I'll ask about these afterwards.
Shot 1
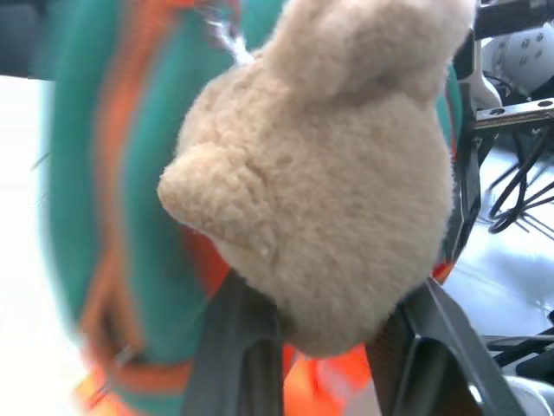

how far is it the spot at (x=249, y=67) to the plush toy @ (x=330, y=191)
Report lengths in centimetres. ~2.9 centimetres.
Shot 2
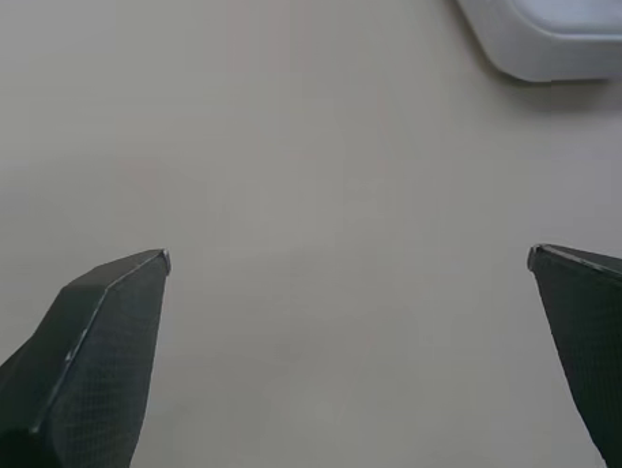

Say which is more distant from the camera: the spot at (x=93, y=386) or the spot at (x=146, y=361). The spot at (x=146, y=361).
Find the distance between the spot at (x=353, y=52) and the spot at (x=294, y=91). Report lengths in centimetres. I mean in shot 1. ~1.1 centimetres.
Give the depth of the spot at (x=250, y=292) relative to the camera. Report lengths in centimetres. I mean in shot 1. ~6.2 centimetres.
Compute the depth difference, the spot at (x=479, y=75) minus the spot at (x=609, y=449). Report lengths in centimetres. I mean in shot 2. ~14.5 centimetres.
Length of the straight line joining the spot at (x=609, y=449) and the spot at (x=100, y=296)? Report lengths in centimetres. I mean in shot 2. ~7.4 centimetres.
